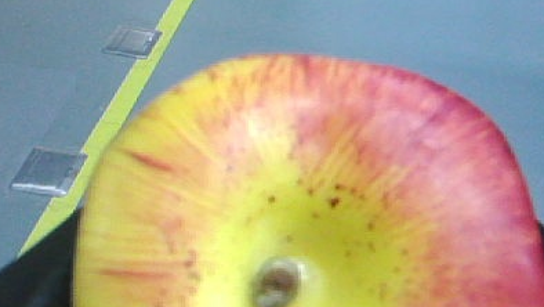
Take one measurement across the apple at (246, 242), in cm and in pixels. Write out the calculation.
Actual size ≈ 5.9 cm
Opposite edges: (78, 242), (540, 242)
Size in pixels = 540 - 78 = 462 px
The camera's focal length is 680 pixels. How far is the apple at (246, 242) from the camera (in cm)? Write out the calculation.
Depth = focal length · actual size / size in pixels = 680 · 5.9 / 462 = 8.7 cm
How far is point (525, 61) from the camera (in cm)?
176.7
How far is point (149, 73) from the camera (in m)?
1.683
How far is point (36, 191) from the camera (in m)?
1.398
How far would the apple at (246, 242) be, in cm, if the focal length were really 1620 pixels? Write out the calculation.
Depth = focal length · actual size / size in pixels = 1620 · 5.9 / 462 = 20.7 cm
